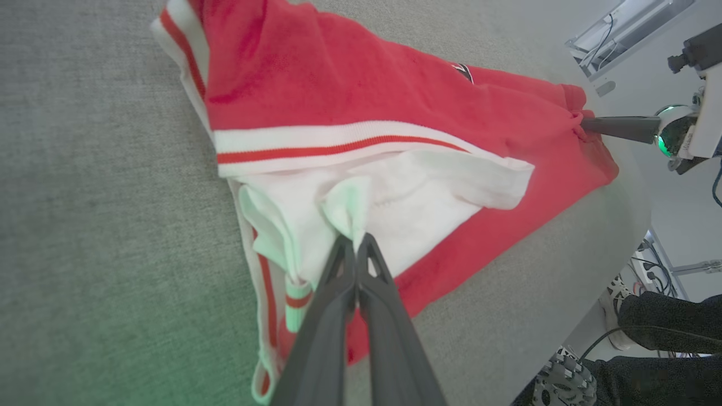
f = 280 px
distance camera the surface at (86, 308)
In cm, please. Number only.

9.3

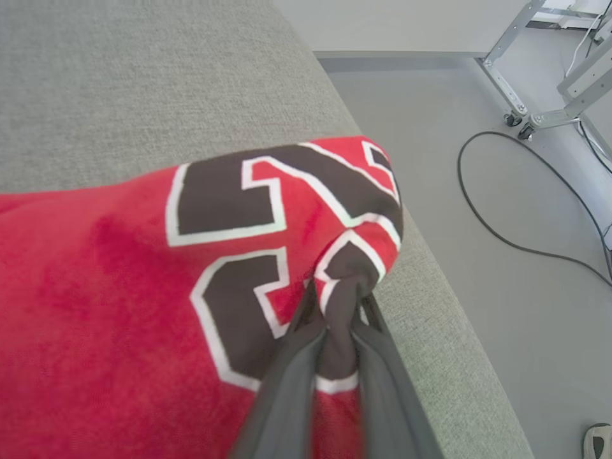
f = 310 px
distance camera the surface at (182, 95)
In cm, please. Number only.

20.1

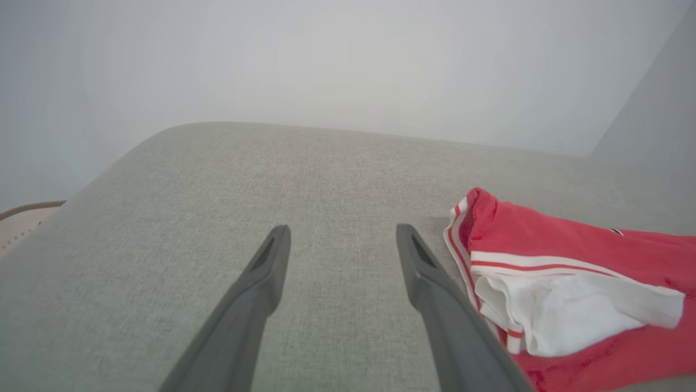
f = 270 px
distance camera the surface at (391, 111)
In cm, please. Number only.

63.0

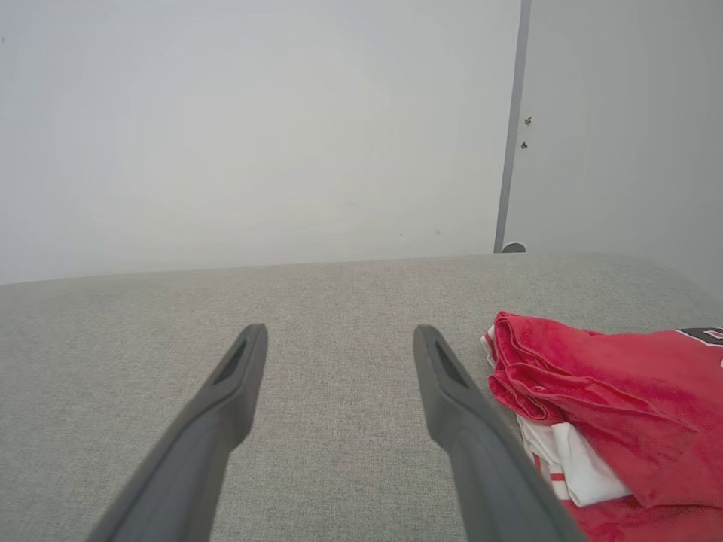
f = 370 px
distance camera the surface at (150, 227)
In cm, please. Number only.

68.6

